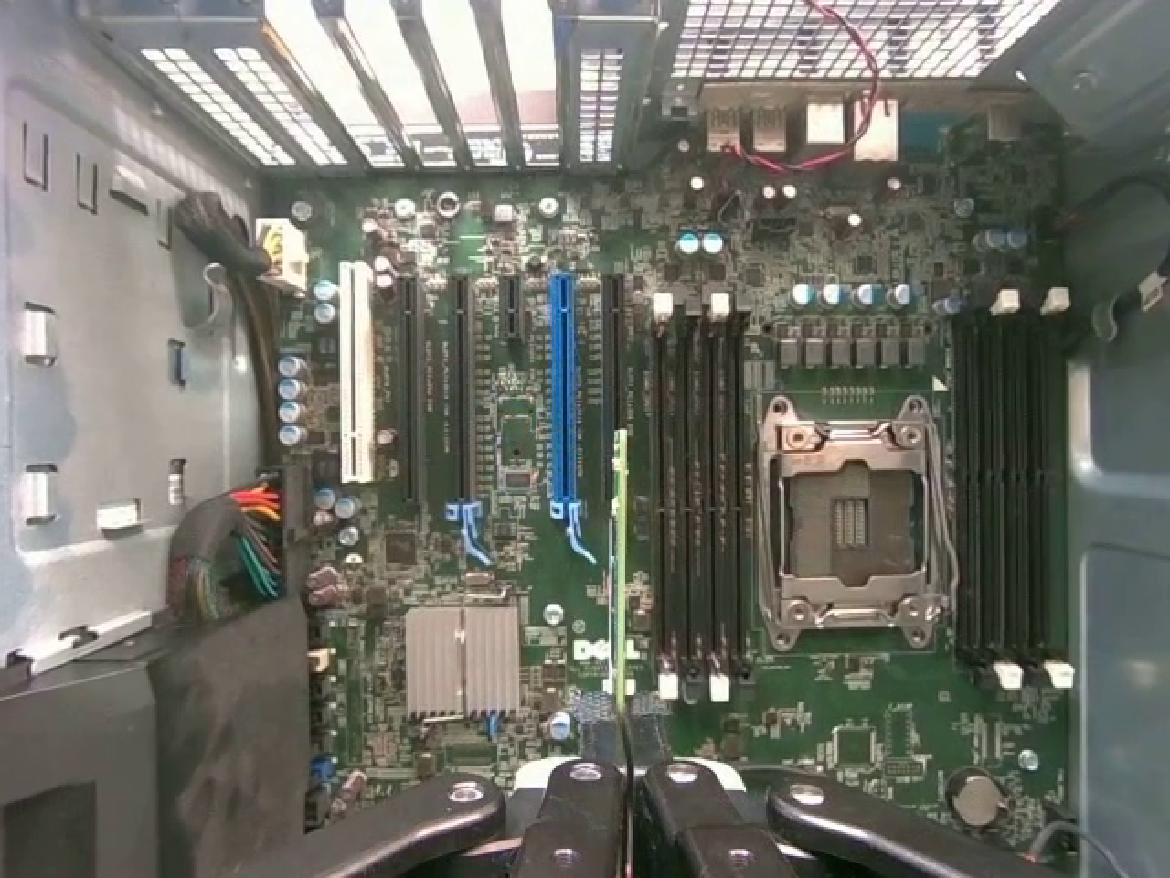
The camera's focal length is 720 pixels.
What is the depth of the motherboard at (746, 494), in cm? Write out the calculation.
Actual span ≈ 30.0 cm
Edge pixels: (316, 514), (1057, 481)
Span in the image = sqrt((1057 - 316)^2 + (514 - 481)^2) = 742 px
Distance from the camera = focal length * actual span / span in the image = 720 * 30.0 / 742 = 29.1 cm
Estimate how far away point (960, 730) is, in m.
0.294
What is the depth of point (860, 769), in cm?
29.3
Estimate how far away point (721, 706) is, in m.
0.292
